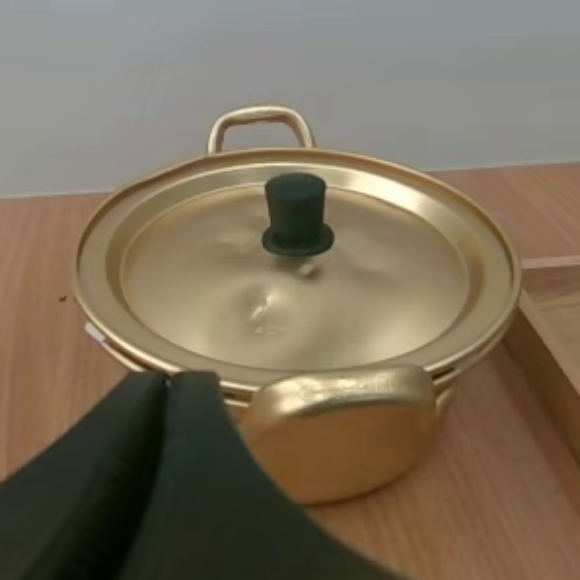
Give me the longest visible dimension of the black knob near [298, 232].

3 centimeters.

Ignore everything else; how wide is the black knob near [298, 232]?

2 centimeters.

Guess how far the black knob near [298, 232] is from the lens.

29 centimeters.

Give me the range from the camera to the lid near [259, 267].

29 centimeters.

How far is the black knob near [298, 232] away from the lid near [259, 267]?

2 centimeters.

